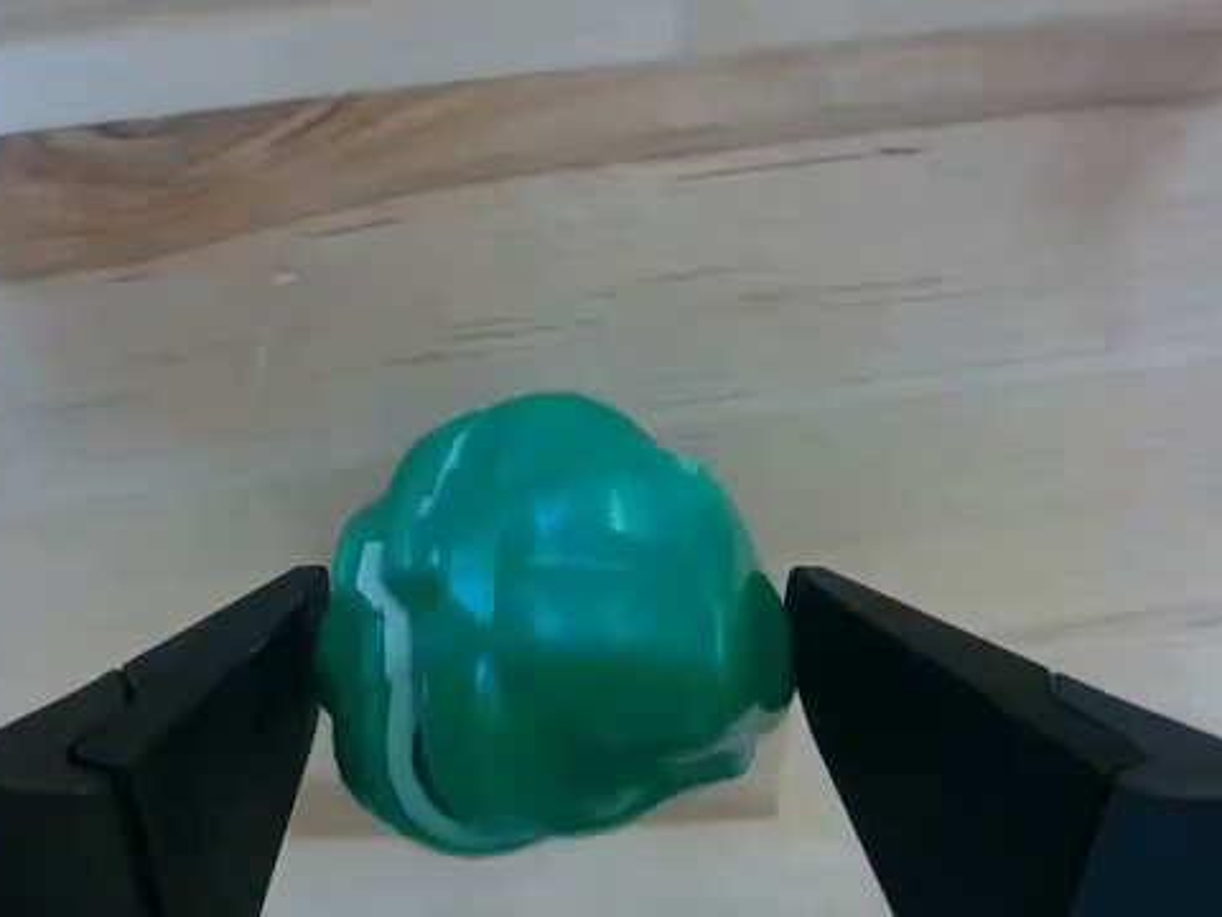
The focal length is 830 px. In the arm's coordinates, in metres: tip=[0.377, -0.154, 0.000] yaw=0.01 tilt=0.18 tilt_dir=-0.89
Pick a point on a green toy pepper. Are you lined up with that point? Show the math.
Green toy pepper: at (558, 678)
Spot straight below the gripper: (576, 610)
Error right in the picture ~ -0.007 m
Error up in the picture ~ 0.011 m, after correcting for the viewing angle (in raw pixels, the point is below the landing spot)
Picture right, in the arm's axes = (cos(yaw), sin(yaw)) = (cos(0.01), sin(0.01)) = (1.000, 0.010)
Picture up, in the arm's axes = (-sin(yaw), cos(yaw)) = (-0.010, 1.000)
Move = error right * picture right + error up * picture up = -0.007 * (1.000, 0.010) + 0.011 * (-0.010, 1.000) = (-0.007, 0.011) m
Target = tip + move = (0.377, -0.154) + (-0.007, 0.011) = (0.370, -0.143) m
Length of the move = sqrt((-0.007)**2 + 0.011**2) = 0.013 m
Lined up (within 0.02 m)? 0.013 < 0.02, so yes
